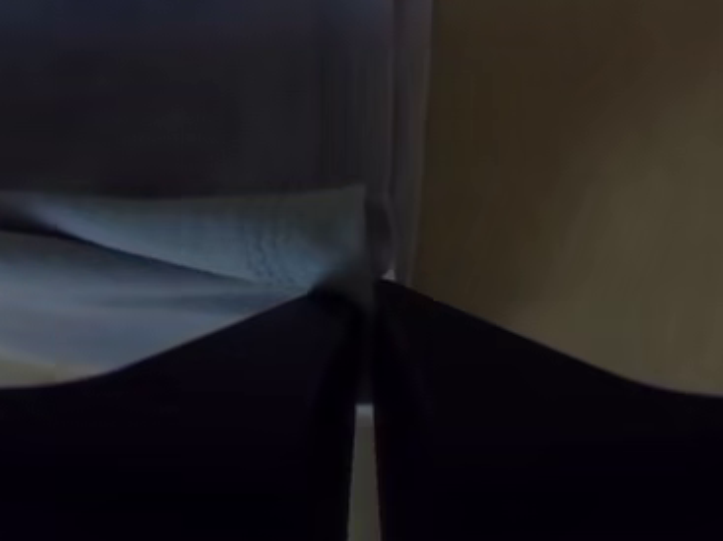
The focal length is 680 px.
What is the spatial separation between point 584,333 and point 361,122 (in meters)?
0.091

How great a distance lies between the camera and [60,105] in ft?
0.584

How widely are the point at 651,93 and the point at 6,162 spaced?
0.624ft

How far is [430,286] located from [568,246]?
0.041m

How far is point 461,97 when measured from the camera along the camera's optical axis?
0.175 m

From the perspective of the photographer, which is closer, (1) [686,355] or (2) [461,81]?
(2) [461,81]

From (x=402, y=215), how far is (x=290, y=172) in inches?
1.37

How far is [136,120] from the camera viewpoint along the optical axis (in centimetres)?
17.3

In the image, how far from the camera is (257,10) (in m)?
0.155

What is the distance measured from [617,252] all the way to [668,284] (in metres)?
0.021

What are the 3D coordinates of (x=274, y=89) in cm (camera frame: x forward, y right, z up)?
(16.1, -2.1, 4.4)

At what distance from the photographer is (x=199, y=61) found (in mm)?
161

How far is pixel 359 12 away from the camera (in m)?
0.156

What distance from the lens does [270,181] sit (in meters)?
0.168

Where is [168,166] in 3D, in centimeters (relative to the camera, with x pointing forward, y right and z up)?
(17.3, -5.1, 2.6)

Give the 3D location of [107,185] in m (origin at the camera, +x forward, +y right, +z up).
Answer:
(0.182, -0.072, 0.022)

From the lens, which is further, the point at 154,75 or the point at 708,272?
the point at 708,272

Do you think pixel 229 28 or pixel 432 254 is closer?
pixel 229 28

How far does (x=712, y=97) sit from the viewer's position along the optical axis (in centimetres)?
17.2

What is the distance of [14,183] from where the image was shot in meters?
0.186
